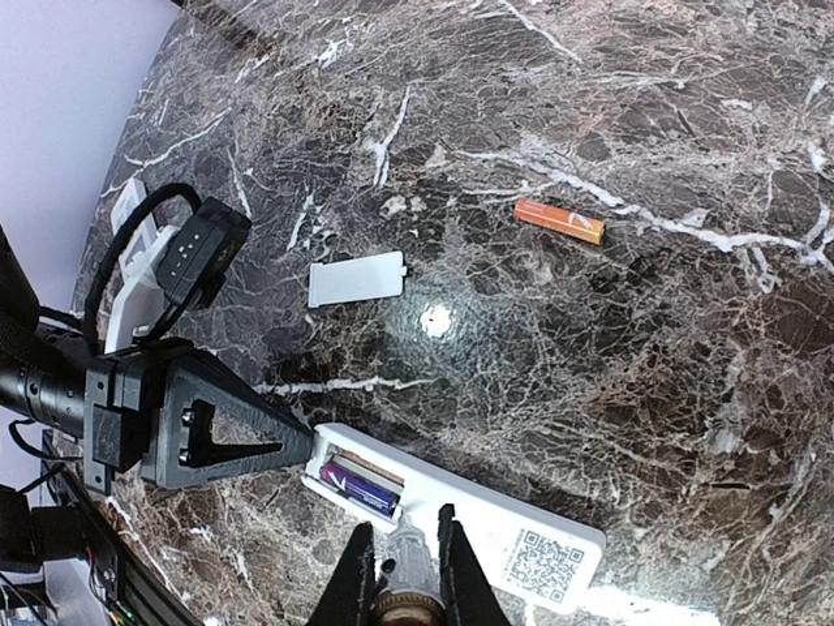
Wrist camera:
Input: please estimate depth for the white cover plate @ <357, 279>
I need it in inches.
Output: 9.6 inches
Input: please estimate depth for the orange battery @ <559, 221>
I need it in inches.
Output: 7.3 inches
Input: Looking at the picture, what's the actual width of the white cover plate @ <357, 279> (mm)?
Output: 25 millimeters
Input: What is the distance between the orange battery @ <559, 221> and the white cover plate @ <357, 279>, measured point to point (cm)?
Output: 11.3 centimeters
